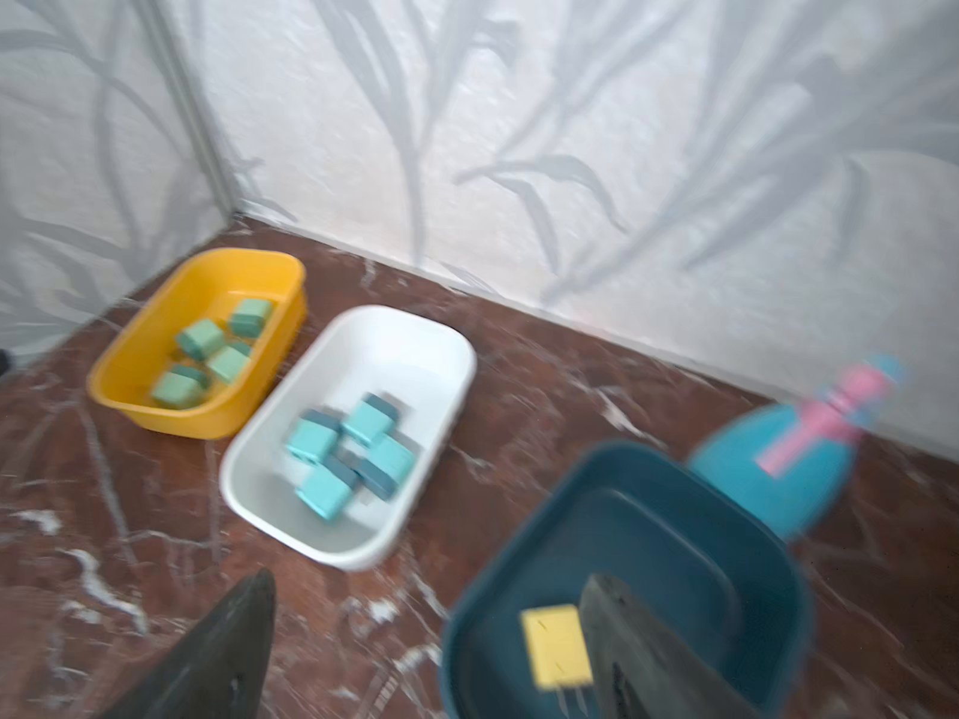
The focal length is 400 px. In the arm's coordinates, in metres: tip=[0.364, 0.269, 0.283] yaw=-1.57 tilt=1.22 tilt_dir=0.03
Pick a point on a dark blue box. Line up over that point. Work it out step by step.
Dark blue box: at (672, 497)
Going straight down, the gripper lands at: (449, 702)
Offset right in the image ~ 0.193 m
Offset up in the image ~ 0.133 m
Image right, in the arm's axes = (cos(yaw), sin(yaw)) = (cos(-1.57), sin(-1.57)) = (0.001, -1.000)
Image up, in the arm's axes = (-sin(yaw), cos(yaw)) = (1.000, 0.001)
Move = offset right * image right + offset up * image up = 0.193 * (0.001, -1.000) + 0.133 * (1.000, 0.001) = (0.133, -0.193) m
Target = tip + move = (0.364, 0.269) + (0.133, -0.193) = (0.497, 0.076) m
Distance to move = sqrt(0.133**2 + (-0.193)**2) = 0.234 m
Lined up already (within 0.02 m)? 0.234 >= 0.02, so no
